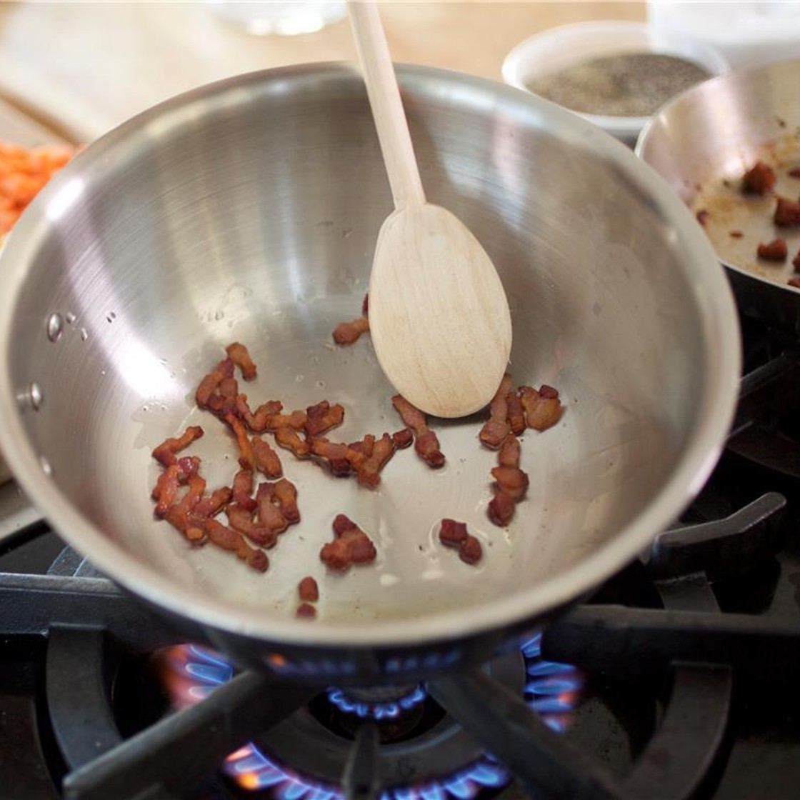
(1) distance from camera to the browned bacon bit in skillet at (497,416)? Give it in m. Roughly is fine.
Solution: roughly 0.57 m
